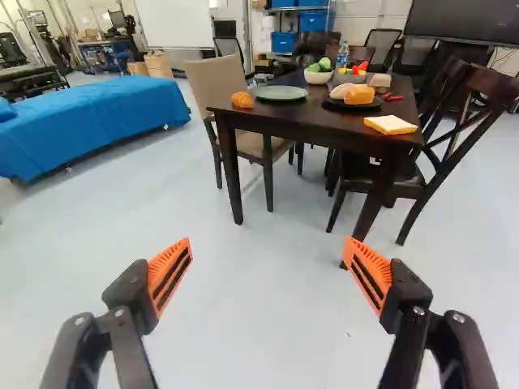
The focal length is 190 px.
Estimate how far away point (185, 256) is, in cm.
16.7
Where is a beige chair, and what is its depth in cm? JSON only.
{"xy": [217, 85], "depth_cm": 115.1}
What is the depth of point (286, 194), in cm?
146.9
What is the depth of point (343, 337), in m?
0.779
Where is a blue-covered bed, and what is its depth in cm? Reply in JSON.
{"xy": [89, 121], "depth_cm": 170.4}
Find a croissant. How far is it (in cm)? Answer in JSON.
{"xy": [241, 100], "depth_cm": 76.8}
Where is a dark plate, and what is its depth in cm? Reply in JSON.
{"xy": [332, 104], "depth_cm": 81.8}
